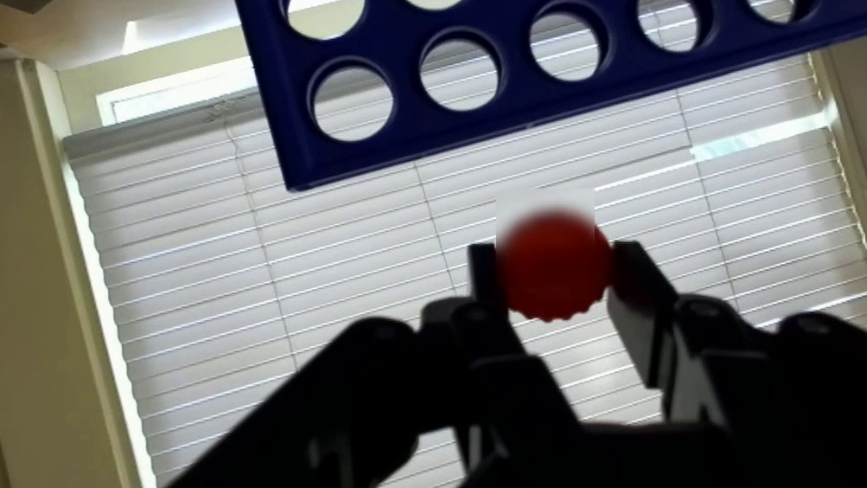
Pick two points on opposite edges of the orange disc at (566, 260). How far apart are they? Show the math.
Actual span ~ 2.9 cm
Opposite edges: (497, 266), (611, 257)
Span in the image = sqrt((611 - 497)**2 + (266 - 257)**2) = 114 px
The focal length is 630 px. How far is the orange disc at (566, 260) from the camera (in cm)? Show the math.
Distance from the camera = focal length * actual span / span in the image = 630 * 2.9 / 114 = 16.0 cm
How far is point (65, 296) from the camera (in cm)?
67.4
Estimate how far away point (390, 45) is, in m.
0.191
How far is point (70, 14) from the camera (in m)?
0.555
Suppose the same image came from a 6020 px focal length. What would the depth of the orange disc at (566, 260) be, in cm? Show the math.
Distance from the camera = focal length * actual span / span in the image = 6020 * 2.9 / 114 = 153.1 cm
